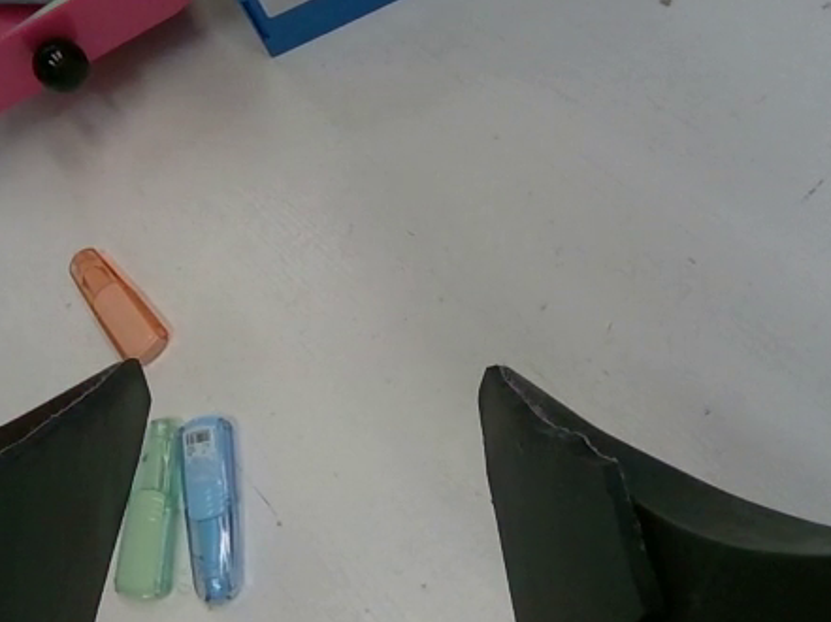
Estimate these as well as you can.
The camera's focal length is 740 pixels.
If this picture were rotated 90 degrees counterclockwise, which of the green highlighter at (147, 534) or the orange highlighter at (127, 317) would be further left? the orange highlighter
Sorting the orange highlighter at (127, 317) and the green highlighter at (147, 534) by pixel row counted from the top, smallest first, which ends up first in the list: the green highlighter at (147, 534) or the orange highlighter at (127, 317)? the orange highlighter
Pushing the blue case at (206, 440) leftward: does that bring it nearer the image centre? no
Should the operator aim the camera further left or right to push the blue case at (206, 440) out of the frame sooner? right
